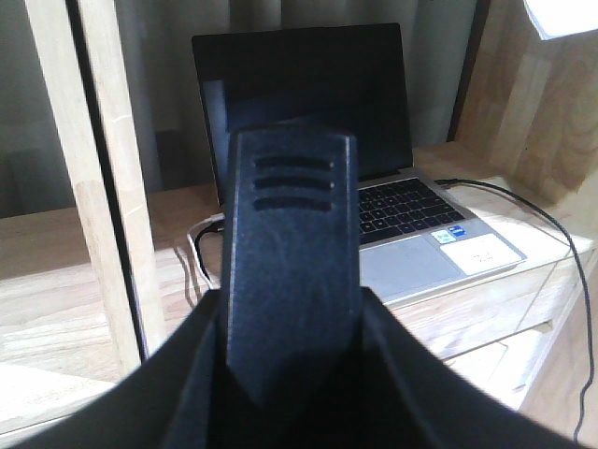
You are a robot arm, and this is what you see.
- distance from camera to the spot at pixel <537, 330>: 681 millimeters
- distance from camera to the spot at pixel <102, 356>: 418 millimeters
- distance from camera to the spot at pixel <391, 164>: 698 millimeters
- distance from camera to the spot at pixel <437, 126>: 923 millimeters
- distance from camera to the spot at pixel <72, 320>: 452 millimeters
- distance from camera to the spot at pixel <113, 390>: 73 millimeters
